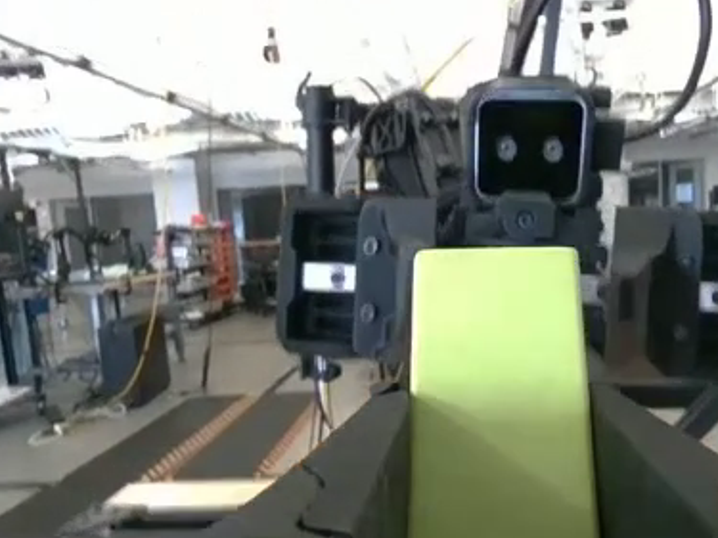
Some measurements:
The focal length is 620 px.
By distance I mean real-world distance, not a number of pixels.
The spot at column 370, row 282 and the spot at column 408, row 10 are 4.7 meters apart.
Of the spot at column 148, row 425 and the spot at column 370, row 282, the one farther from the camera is the spot at column 148, row 425.
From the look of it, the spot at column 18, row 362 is 4.6 meters from the camera.
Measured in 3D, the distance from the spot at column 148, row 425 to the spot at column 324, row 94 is 3.3 meters.
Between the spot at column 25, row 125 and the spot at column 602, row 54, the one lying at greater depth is the spot at column 25, row 125.
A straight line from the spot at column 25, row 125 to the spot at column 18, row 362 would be 2.0 meters long.
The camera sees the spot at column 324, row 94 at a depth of 1.1 meters.
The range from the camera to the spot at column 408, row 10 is 4.5 meters.
